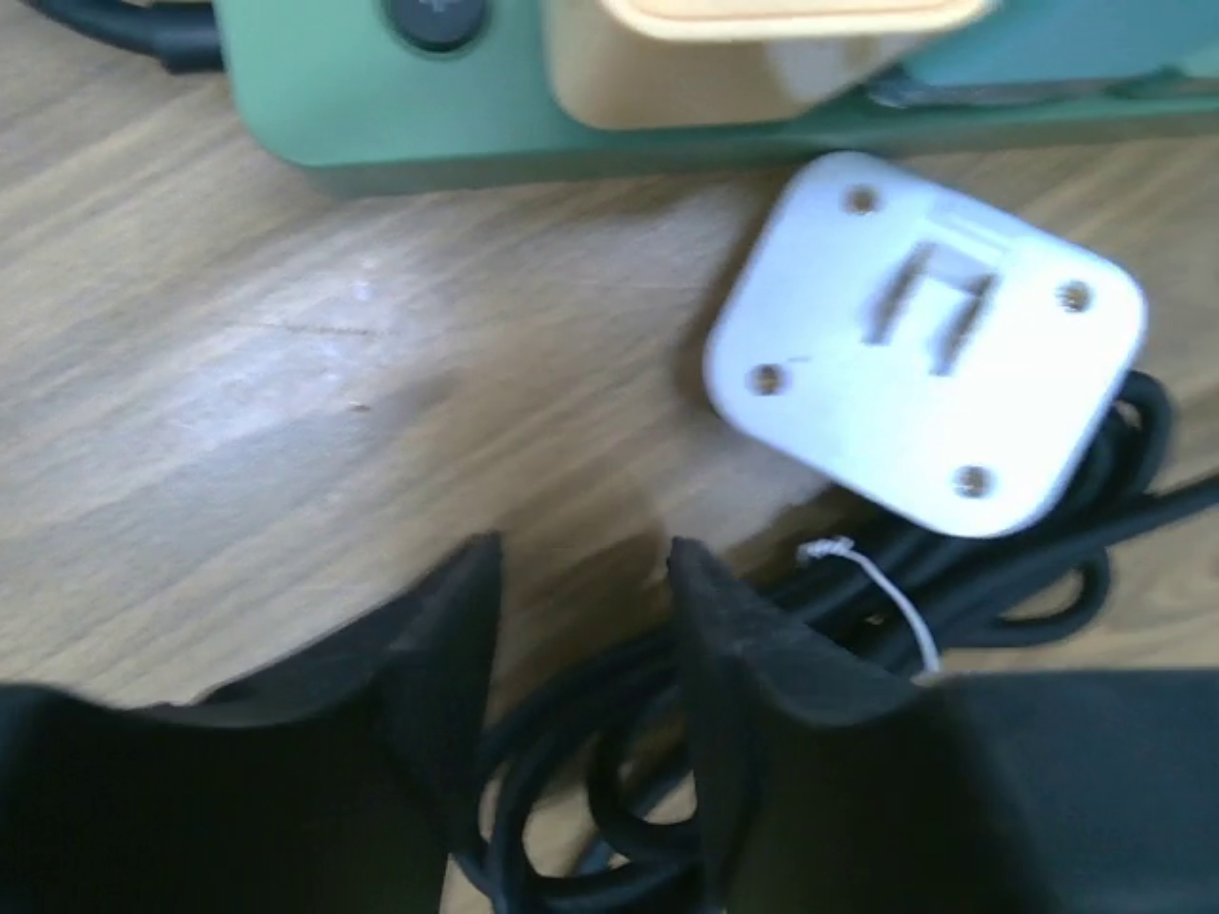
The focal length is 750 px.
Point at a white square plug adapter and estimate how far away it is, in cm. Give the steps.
Pixel: (934, 351)
Endpoints: (751, 261), (1092, 431)
Size in pixels = sqrt((1092 - 751)**2 + (431 - 261)**2) = 381 px
Actual size ~ 6.5 cm
Distance = focal length * actual size / size in pixels = 750 * 6.5 / 381 = 12.8 cm
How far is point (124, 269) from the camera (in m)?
0.13
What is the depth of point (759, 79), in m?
0.08
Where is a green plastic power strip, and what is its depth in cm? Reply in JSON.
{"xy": [374, 115], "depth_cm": 10.8}
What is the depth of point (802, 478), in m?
0.16
